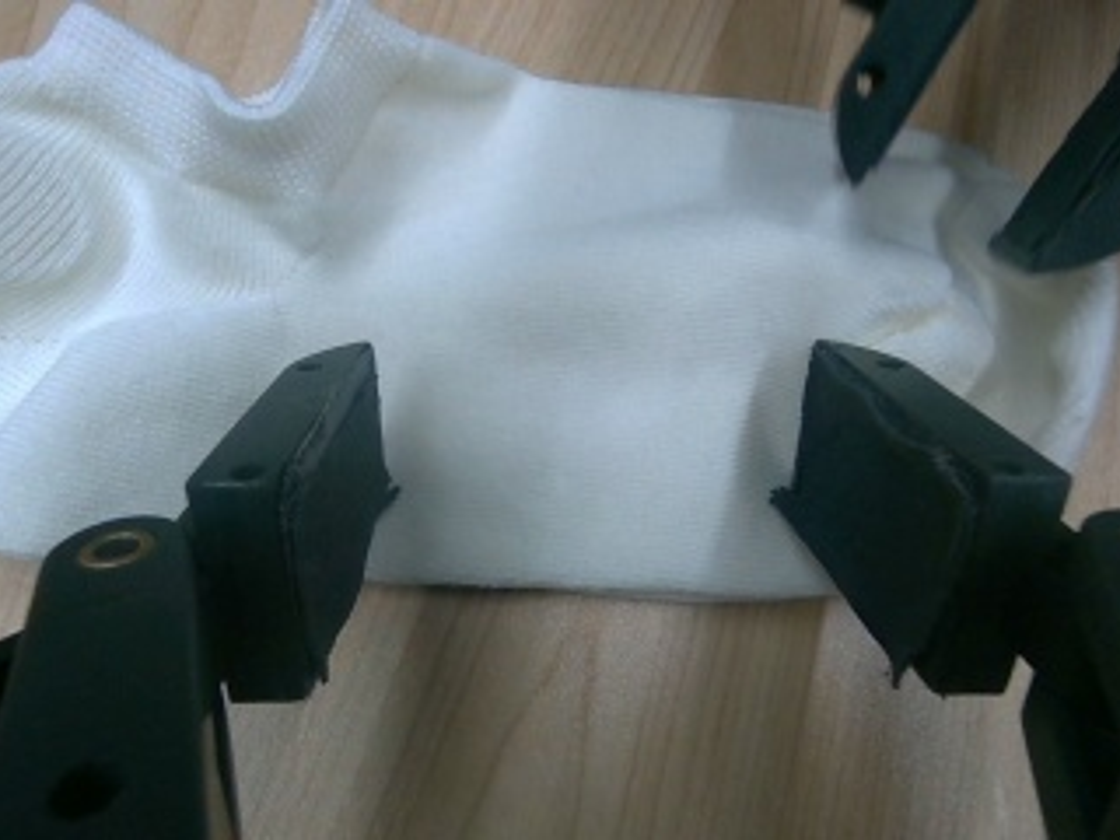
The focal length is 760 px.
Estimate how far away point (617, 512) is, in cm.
10.0
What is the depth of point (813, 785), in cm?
9.7
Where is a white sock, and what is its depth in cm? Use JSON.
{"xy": [502, 351], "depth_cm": 10.0}
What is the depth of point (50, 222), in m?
0.10
